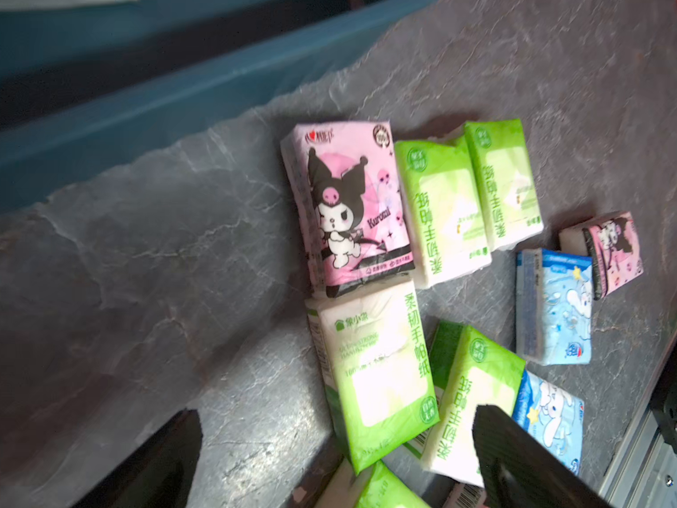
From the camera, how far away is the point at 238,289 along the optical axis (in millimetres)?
141

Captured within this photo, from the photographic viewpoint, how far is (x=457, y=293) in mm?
200

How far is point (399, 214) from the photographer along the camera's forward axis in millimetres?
148

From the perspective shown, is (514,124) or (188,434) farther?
(514,124)

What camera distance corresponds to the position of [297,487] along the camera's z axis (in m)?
0.15

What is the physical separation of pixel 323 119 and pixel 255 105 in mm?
38

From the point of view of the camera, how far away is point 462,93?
0.689ft

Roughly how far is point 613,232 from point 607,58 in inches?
7.29

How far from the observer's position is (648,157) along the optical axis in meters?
0.33

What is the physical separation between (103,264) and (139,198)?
0.03 meters

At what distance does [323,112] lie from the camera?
0.16 meters

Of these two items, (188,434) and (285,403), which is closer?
(188,434)

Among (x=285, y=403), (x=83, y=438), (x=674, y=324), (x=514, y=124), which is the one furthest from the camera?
(x=674, y=324)

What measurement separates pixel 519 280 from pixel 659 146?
0.951ft

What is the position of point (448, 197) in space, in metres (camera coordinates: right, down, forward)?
(0.059, -0.028, 0.161)

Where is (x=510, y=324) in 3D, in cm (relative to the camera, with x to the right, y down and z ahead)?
(12.7, 4.8, 22.1)

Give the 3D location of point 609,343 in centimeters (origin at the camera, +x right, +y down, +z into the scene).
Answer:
(25.0, 7.7, 27.6)

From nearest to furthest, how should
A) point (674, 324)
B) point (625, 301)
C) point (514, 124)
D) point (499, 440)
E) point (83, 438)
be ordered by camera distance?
1. point (499, 440)
2. point (83, 438)
3. point (514, 124)
4. point (625, 301)
5. point (674, 324)

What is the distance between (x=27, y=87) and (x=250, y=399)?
14.6cm

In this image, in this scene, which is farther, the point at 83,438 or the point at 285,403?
the point at 285,403

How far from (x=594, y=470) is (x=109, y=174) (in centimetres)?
39.7

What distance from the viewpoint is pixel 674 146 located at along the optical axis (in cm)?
35.6

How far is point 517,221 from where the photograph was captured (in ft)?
0.60
